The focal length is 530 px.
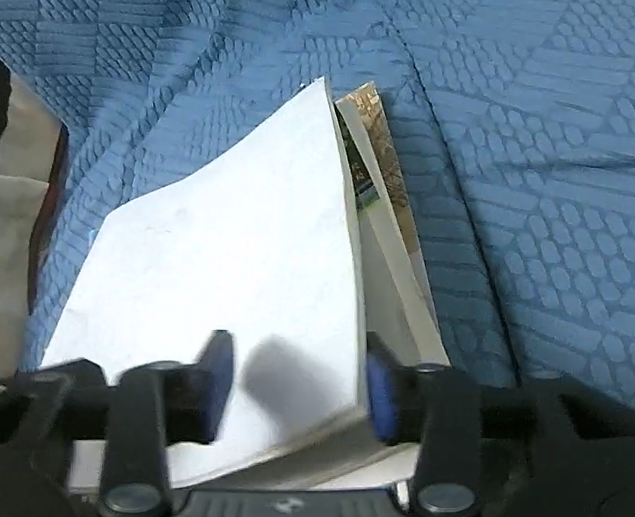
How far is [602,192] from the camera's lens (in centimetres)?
21.9

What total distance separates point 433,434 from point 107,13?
0.463 metres

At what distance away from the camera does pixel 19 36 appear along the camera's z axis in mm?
412

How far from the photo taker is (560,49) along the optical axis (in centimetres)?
26.6

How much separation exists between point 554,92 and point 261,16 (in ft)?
0.867

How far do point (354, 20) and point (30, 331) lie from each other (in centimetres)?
35.8

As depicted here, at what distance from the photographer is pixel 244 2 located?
0.412 metres

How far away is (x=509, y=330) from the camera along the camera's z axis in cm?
21.9

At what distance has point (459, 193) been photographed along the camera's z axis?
10.40 inches

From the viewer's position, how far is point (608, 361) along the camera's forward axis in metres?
0.187

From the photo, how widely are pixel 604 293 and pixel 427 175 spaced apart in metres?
0.114

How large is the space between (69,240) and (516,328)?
0.362 metres

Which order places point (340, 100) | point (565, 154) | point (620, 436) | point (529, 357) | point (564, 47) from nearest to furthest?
point (620, 436) → point (529, 357) → point (565, 154) → point (564, 47) → point (340, 100)

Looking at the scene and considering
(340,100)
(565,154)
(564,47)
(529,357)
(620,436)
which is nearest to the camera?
(620,436)

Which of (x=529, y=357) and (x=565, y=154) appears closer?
(x=529, y=357)

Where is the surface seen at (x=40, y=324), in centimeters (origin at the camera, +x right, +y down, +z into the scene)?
(-22.3, 5.7, 38.9)

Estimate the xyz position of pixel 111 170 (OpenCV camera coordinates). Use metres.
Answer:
(-0.184, -0.077, 0.448)

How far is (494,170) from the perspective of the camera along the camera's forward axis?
0.255 meters

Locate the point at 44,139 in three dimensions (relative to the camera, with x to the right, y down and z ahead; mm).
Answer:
(-281, -119, 490)

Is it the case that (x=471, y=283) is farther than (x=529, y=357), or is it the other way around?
(x=471, y=283)

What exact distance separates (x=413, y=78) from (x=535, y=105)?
86 millimetres

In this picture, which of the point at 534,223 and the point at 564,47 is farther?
the point at 564,47

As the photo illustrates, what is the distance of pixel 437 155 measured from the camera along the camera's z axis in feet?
0.913
